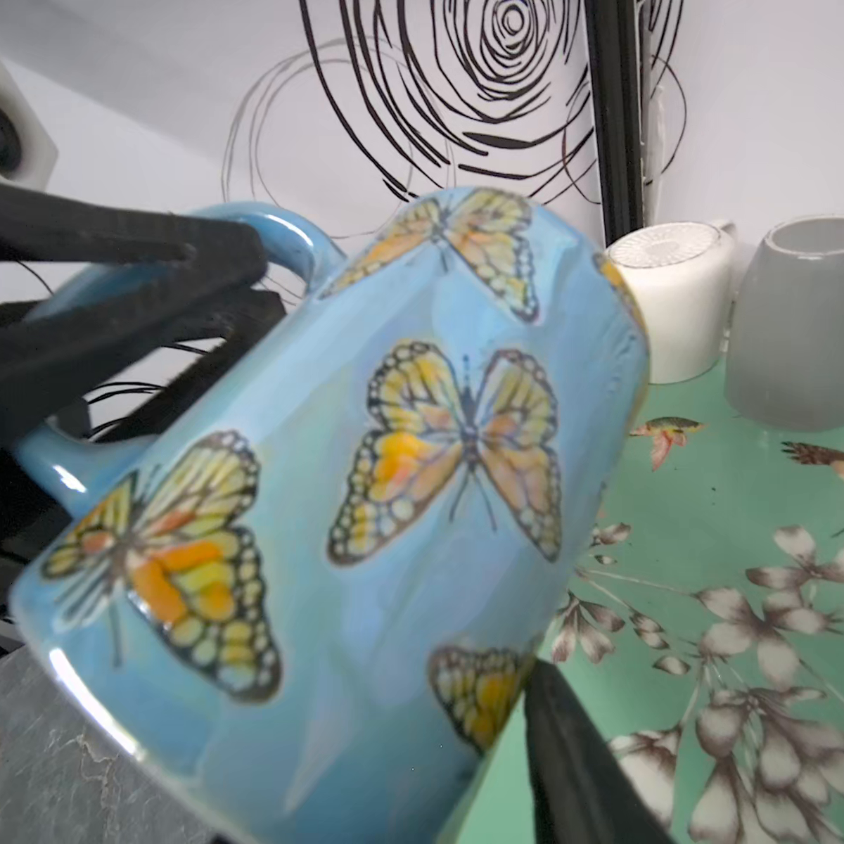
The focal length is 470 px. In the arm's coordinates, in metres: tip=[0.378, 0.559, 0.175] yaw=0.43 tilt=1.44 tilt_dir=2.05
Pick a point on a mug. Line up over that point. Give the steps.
Mug: at (363, 475)
Spot straight below the gripper: (433, 688)
Error right in the image ≈ 0.005 m (as if seen from straight overhead; perspective puts the point's pixel left of the landing spot)
Error up in the image ≈ 0.003 m
Image right, in the arm's axes = (cos(yaw), sin(yaw)) = (cos(0.43), sin(0.43)) = (0.909, 0.417)
Image up, in the arm's axes = (-sin(yaw), cos(yaw)) = (-0.417, 0.909)
Move = error right × image right + error up × image up = 0.005 × (0.909, 0.417) + 0.003 × (-0.417, 0.909) = (0.003, 0.005) m
New position = tip + move = (0.378, 0.559) + (0.003, 0.005) = (0.381, 0.564) m
Length of the move = √(0.003² + 0.005²) = 0.006 m
Lined up to begin with (within 0.02 m)? 0.006 < 0.02, so yes
